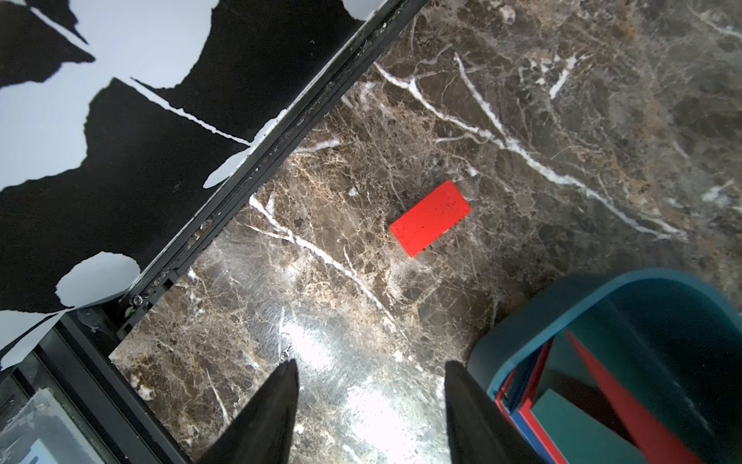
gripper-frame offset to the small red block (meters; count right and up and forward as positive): [0.061, 0.010, 0.121]
